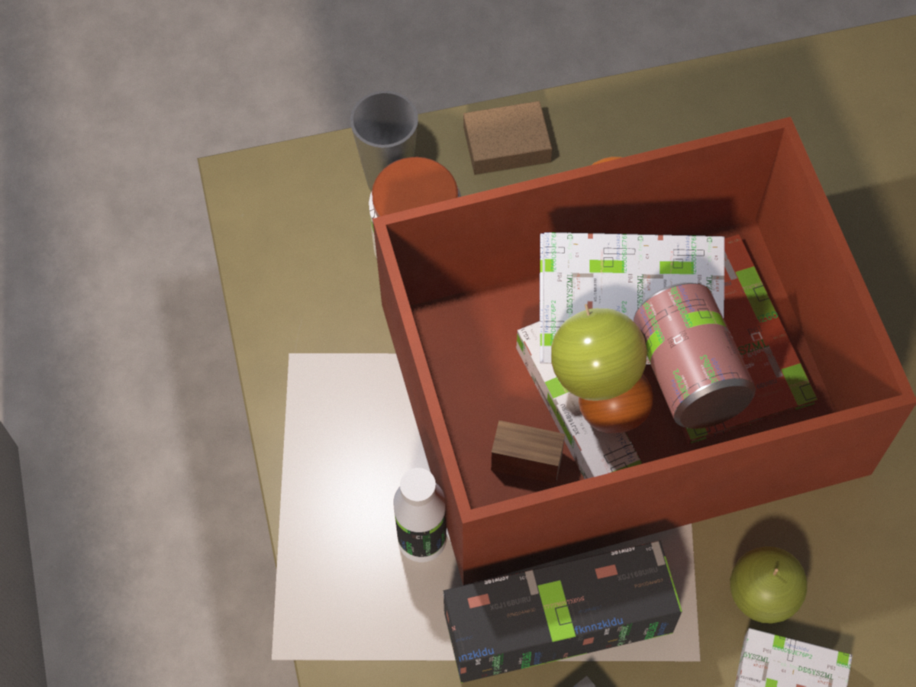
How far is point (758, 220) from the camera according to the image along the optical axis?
1599mm

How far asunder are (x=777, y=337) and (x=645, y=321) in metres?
0.219

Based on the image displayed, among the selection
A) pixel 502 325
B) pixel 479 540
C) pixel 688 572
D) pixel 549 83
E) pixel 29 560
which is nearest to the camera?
pixel 479 540

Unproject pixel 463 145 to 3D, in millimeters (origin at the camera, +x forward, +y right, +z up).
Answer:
(1653, 6, 207)

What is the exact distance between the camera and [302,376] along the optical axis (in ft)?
5.044

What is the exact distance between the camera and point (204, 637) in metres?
2.064

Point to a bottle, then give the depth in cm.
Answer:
[420,516], 135.6 cm

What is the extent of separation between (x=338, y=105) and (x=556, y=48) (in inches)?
13.97

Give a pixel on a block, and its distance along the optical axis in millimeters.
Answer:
[527,452], 1448 millimeters

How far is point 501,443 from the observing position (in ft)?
4.765

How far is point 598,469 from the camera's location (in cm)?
144.6

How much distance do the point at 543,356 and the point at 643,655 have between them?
282mm

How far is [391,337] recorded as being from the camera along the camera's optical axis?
1.546m

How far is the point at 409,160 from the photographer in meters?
1.522

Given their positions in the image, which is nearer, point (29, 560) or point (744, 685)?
point (744, 685)

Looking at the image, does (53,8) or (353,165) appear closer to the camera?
(353,165)

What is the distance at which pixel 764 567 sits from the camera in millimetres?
1387

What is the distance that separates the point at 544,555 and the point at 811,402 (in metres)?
0.306

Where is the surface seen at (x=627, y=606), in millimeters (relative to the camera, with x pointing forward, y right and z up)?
(1362, 146, -227)
